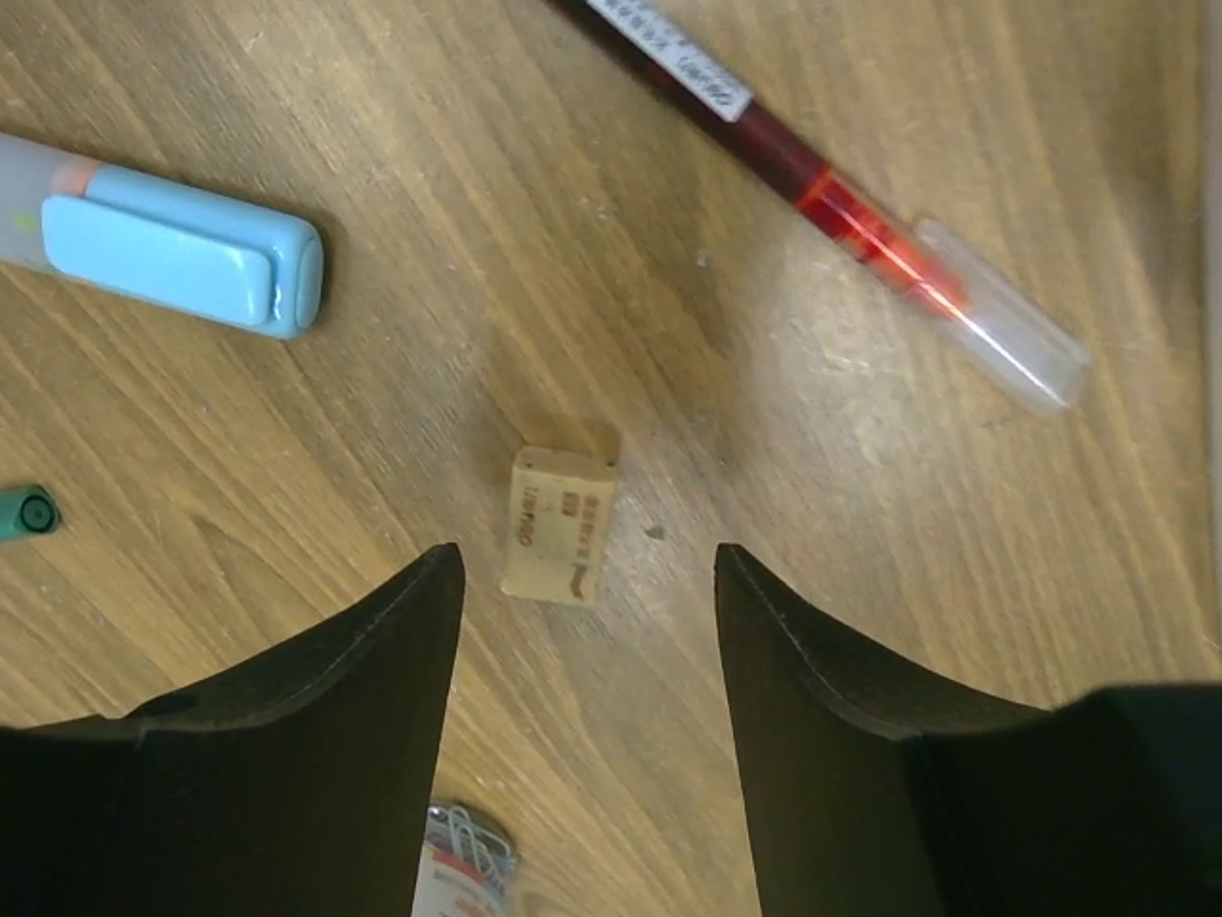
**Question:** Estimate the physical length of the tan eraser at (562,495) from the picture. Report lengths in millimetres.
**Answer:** 34 millimetres

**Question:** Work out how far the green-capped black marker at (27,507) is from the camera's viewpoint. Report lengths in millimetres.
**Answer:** 174 millimetres

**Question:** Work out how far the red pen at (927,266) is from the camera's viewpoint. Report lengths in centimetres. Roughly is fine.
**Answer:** 14 centimetres

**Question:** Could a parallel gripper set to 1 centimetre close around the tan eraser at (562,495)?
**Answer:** Nope

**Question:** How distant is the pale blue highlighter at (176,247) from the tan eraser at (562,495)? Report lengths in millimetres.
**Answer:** 85 millimetres

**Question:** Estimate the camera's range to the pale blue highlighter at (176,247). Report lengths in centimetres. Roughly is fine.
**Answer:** 13 centimetres

